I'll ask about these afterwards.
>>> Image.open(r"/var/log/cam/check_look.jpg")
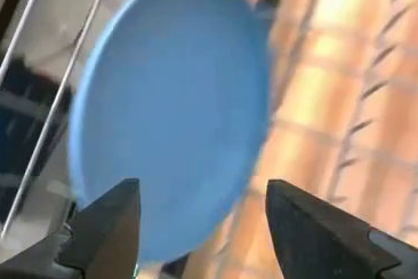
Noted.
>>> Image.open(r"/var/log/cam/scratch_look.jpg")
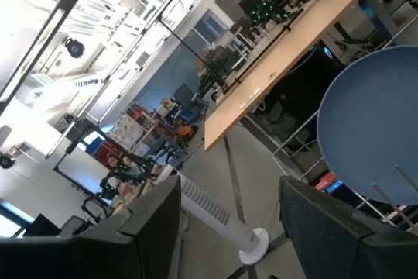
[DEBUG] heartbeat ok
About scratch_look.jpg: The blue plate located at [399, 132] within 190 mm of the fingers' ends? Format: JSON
{"answer": false}

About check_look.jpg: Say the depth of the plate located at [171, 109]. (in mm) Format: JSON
{"answer_mm": 232}

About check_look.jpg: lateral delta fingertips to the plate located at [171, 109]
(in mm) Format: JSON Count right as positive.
{"right_mm": -10}

